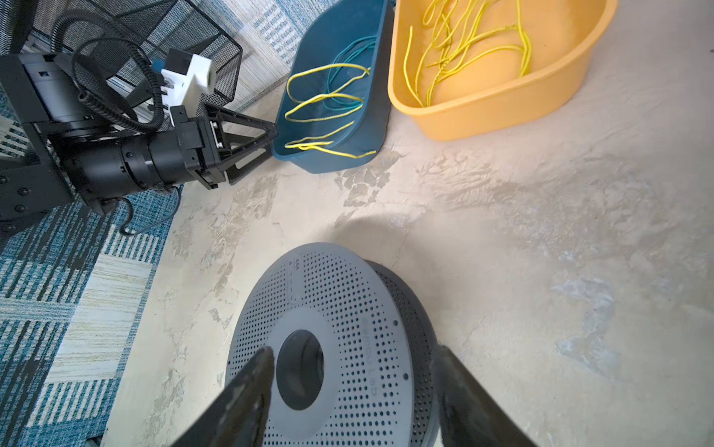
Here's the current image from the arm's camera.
Camera-to-pixel column 343, row 81 range in cm? Round it. Format: JSON
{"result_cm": 41}
Tell me how far into the scene pixel column 388, row 395 sits, measured from the camera. I need it in cm. Round it. Format: JSON
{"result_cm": 16}
what is distance of the grey perforated spool at column 348, row 289 to the camera
I need it in cm. Round it. Format: JSON
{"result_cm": 20}
Is pixel column 406, row 31 out past 21 centimetres from the camera? Format: JSON
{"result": true}
Quick one: depth of pixel column 595, row 127 in cm? Round it. Format: JSON
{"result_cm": 20}
What distance separates pixel column 134, row 224 from the camera in cm? Round it. Format: JSON
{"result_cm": 66}
